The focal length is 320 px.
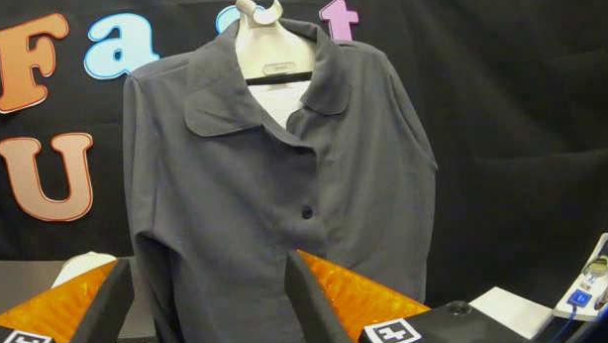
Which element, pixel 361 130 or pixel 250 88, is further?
pixel 361 130

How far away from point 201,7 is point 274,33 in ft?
2.46

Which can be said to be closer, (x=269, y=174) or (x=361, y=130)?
(x=269, y=174)

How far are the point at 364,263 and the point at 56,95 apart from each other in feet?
3.35

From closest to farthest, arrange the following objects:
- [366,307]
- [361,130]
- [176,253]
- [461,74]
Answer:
[366,307]
[176,253]
[361,130]
[461,74]

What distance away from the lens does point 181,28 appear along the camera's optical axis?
3.125 feet

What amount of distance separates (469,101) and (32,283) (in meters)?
1.55

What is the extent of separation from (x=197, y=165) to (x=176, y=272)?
6.17 inches

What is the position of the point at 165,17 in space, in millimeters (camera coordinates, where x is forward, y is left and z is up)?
(922, 450, 610)

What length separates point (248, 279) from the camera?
0.41m

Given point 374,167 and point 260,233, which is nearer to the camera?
point 260,233

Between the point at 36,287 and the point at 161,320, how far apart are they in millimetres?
271

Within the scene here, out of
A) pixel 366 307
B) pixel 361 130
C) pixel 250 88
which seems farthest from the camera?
pixel 361 130

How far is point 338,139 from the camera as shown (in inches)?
18.10

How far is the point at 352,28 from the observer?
3.949 feet

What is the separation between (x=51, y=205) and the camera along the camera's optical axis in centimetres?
83.7

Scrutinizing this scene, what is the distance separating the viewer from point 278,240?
1.407ft

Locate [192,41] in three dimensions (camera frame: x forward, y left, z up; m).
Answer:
(0.975, 0.363, 0.511)

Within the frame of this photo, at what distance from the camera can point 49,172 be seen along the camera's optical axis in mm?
814

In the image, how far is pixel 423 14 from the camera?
4.175 feet

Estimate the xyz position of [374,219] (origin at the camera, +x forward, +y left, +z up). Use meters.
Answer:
(0.485, -0.111, -0.084)

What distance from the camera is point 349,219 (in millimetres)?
470

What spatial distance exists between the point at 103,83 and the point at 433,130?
4.377 ft
